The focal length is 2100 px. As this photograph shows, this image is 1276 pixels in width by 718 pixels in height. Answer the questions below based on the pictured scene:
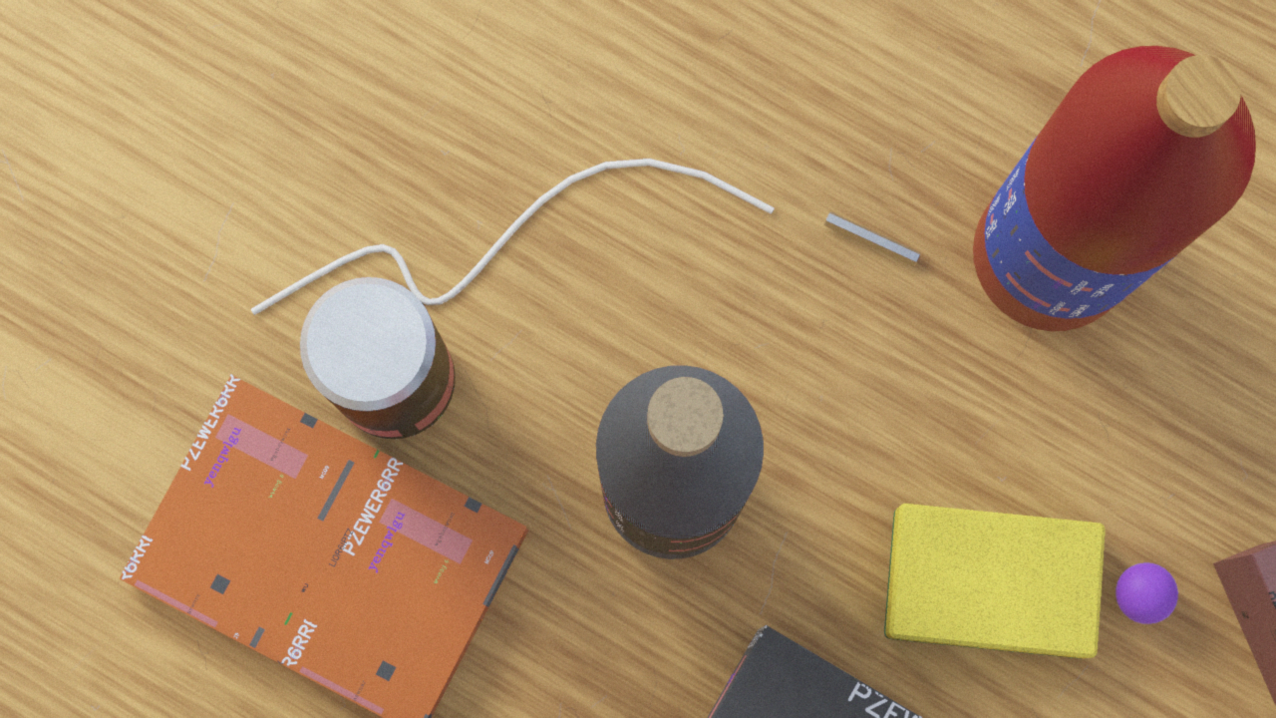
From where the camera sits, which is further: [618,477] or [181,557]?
[181,557]

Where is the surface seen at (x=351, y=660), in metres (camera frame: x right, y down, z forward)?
(-0.150, 0.157, 1.095)

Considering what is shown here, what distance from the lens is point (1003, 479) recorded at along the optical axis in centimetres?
113.3

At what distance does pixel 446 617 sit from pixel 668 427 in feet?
1.010

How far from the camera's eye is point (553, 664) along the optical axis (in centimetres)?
111.7

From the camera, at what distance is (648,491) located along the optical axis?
0.918 m

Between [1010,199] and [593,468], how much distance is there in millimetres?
267

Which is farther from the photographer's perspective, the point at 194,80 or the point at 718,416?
the point at 194,80

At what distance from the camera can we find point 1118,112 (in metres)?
0.887

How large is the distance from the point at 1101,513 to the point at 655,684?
0.257 meters

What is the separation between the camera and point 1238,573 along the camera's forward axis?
1.087 meters

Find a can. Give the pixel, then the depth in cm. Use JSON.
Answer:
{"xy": [378, 357], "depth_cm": 102.0}

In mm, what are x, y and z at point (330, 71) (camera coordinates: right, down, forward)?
(-171, -160, 1169)

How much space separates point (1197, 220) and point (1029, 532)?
9.69 inches

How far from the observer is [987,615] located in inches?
43.07

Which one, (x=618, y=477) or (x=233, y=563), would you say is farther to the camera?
(x=233, y=563)

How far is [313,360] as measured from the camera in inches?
40.13

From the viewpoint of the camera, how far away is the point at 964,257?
1152 millimetres
